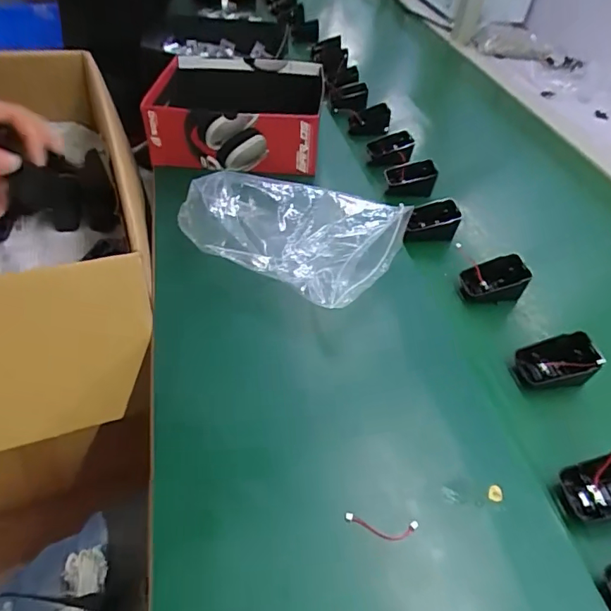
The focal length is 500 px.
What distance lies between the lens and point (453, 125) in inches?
46.43

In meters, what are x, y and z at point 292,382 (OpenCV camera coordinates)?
(-0.014, 0.086, 0.555)

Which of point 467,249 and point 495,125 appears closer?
point 467,249

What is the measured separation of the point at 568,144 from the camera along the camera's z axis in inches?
44.44

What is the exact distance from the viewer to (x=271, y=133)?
659 millimetres

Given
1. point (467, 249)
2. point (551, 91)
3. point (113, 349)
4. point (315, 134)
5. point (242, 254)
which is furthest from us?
point (551, 91)

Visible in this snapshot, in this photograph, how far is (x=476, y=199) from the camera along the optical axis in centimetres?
113.3

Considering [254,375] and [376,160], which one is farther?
[376,160]

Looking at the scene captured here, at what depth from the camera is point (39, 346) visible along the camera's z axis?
0.485m

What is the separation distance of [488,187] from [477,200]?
0.141 feet

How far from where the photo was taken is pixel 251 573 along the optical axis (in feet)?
1.130

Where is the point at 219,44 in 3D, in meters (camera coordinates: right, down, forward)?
(-0.165, -0.502, 0.942)

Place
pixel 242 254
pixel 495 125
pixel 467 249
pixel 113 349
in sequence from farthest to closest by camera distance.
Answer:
pixel 495 125 > pixel 467 249 > pixel 242 254 > pixel 113 349

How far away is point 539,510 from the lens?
38.5 cm

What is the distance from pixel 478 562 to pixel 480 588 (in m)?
0.016

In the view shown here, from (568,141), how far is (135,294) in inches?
42.10

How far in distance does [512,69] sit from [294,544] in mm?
1227

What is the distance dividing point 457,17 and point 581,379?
121.8 centimetres

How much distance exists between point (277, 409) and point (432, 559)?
0.257 meters

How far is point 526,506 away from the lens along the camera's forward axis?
38.8 centimetres

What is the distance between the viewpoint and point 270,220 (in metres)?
0.598

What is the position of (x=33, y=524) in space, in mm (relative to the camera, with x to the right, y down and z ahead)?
(-453, 364, 824)

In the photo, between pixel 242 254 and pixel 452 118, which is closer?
pixel 242 254
